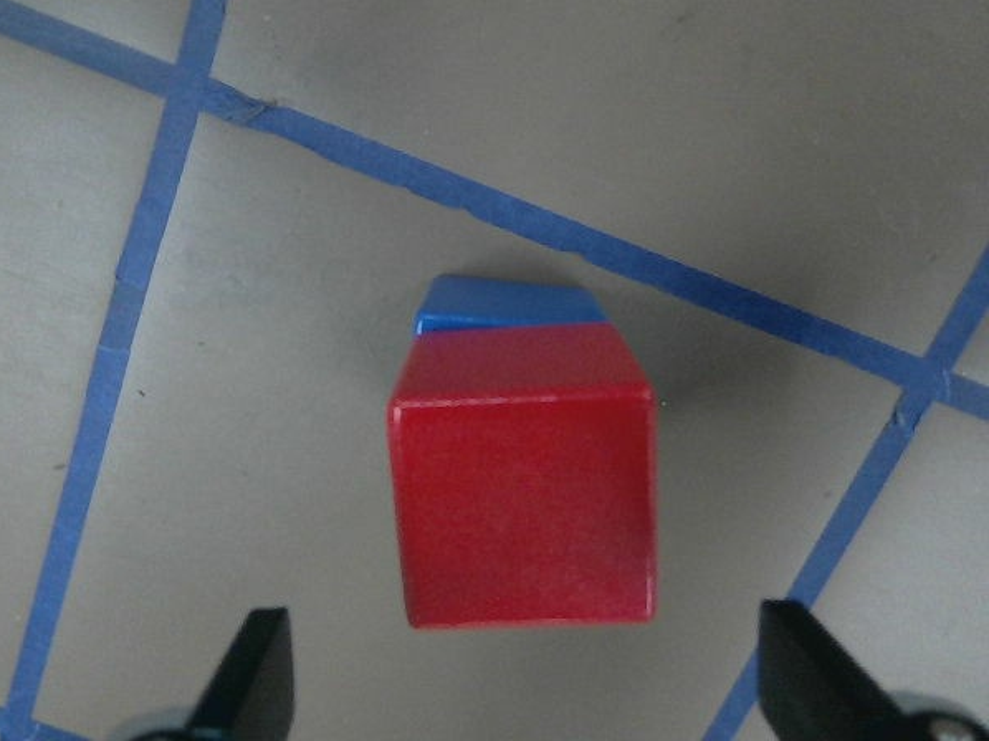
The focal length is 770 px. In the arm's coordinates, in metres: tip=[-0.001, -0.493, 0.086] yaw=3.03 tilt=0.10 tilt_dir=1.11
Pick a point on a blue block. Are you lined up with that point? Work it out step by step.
Blue block: pixel (462, 303)
Where the gripper would land: (509, 466)
Error right in the image ≈ -0.013 m
Error up in the image ≈ 0.059 m
Image right, in the arm's axes = (cos(yaw), sin(yaw)) = (cos(3.03), sin(3.03)) = (-0.994, 0.111)
Image up, in the arm's axes = (-sin(yaw), cos(yaw)) = (-0.111, -0.994)
Move = error right · image right + error up · image up = -0.013 · (-0.994, 0.111) + 0.059 · (-0.111, -0.994) = (0.006, -0.060) m
Goal = tip + move = (-0.001, -0.493) + (0.006, -0.060) = (0.005, -0.553) m
Length of the move = √(0.006² + (-0.060)²) = 0.060 m
Lined up (within 0.02 m)? 0.060 ≥ 0.02, so no
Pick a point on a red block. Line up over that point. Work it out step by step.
Red block: pixel (520, 427)
Where the gripper would land: (509, 466)
Error right in the image ≈ 0.000 m
Error up in the image ≈ 0.045 m
Image right, in the arm's axes = (cos(yaw), sin(yaw)) = (cos(3.03), sin(3.03)) = (-0.994, 0.111)
Image up, in the arm's axes = (-sin(yaw), cos(yaw)) = (-0.111, -0.994)
Move = error right · image right + error up · image up = 0.000 · (-0.994, 0.111) + 0.045 · (-0.111, -0.994) = (-0.005, -0.045) m
Goal = tip + move = (-0.001, -0.493) + (-0.005, -0.045) = (-0.006, -0.538) m
Length of the move = √((-0.005)² + (-0.045)²) = 0.045 m
Lined up before the move (within 0.02 m)? 0.045 ≥ 0.02, so no
